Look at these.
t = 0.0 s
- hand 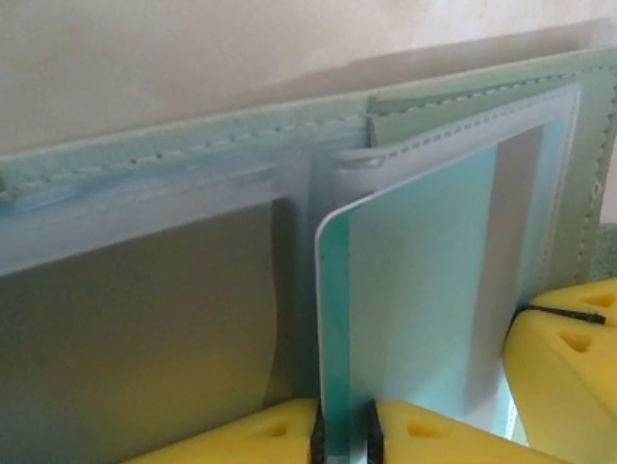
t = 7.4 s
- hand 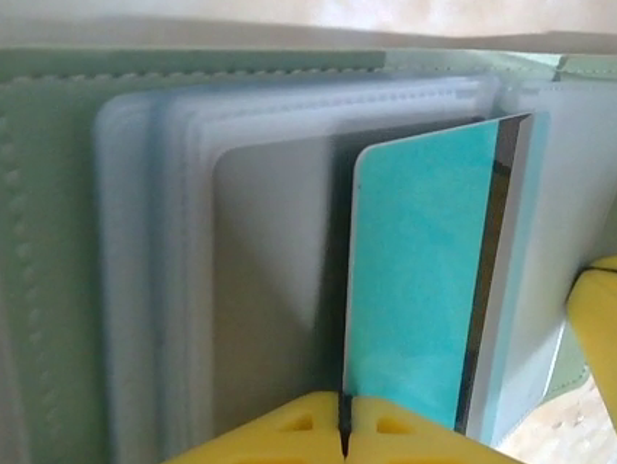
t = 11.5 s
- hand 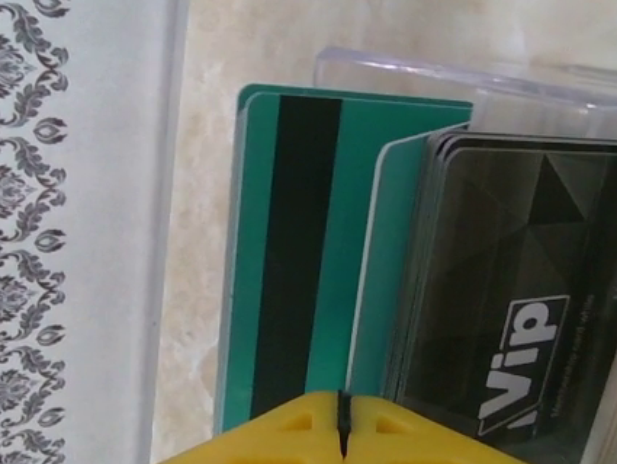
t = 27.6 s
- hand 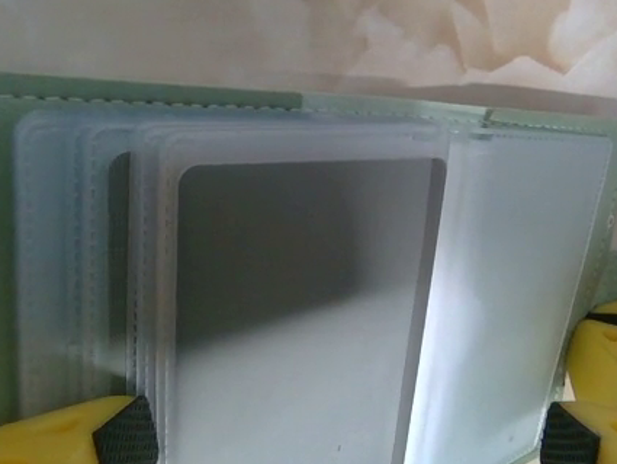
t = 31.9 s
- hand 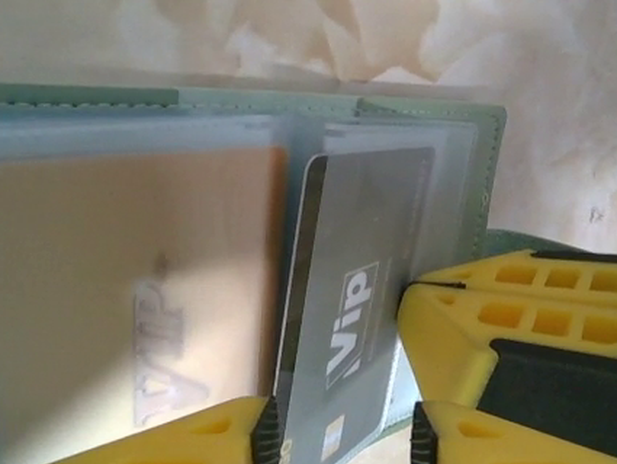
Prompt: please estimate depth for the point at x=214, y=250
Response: Approximately 108 mm

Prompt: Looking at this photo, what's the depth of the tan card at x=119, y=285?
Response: Approximately 97 mm

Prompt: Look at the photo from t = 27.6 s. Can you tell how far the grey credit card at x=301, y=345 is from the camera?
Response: Approximately 106 mm

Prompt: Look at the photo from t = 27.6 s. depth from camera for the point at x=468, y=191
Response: Approximately 120 mm

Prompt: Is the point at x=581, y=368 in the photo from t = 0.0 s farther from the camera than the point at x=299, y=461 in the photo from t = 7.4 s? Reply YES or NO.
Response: YES

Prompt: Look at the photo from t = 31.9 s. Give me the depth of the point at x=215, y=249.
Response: Approximately 108 mm

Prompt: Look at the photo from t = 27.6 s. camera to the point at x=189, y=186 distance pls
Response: Approximately 85 mm

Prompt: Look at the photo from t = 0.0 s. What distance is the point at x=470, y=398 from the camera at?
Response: Approximately 115 mm

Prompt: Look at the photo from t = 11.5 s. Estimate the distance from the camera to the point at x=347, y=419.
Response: Approximately 81 mm

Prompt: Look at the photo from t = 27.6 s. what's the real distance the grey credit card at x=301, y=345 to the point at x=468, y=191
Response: Approximately 48 mm

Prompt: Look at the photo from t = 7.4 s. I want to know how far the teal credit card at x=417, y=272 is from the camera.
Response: Approximately 98 mm

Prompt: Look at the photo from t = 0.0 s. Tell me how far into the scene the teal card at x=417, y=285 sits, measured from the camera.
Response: Approximately 90 mm

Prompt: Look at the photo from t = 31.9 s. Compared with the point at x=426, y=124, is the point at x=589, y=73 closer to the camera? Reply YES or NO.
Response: NO

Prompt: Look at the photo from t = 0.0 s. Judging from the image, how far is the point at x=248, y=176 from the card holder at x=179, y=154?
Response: Approximately 9 mm

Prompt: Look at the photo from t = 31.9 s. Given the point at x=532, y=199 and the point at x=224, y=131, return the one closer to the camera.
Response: The point at x=224, y=131

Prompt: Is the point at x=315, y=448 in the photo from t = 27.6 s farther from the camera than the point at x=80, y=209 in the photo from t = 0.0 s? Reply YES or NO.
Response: YES

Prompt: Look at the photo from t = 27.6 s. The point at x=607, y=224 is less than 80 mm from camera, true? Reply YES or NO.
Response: NO

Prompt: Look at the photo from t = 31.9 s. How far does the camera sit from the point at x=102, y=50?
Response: Approximately 95 mm

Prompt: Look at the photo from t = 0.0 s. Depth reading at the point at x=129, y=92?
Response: Approximately 63 mm

